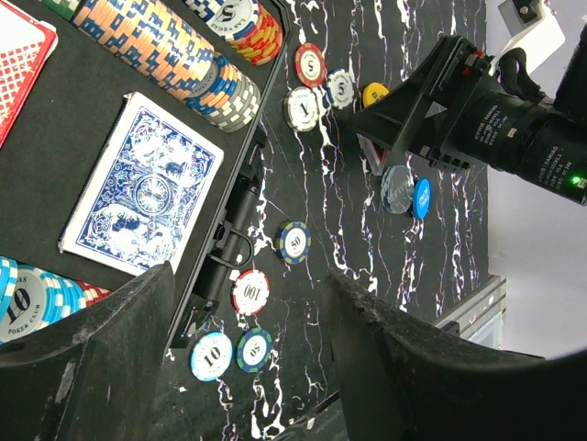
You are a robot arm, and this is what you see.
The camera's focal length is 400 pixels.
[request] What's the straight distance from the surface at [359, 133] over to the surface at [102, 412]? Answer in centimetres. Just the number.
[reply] 36.0
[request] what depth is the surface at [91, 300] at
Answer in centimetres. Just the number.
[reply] 18.9
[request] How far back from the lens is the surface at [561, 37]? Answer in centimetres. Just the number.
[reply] 34.7
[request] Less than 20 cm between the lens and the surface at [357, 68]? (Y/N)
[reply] N
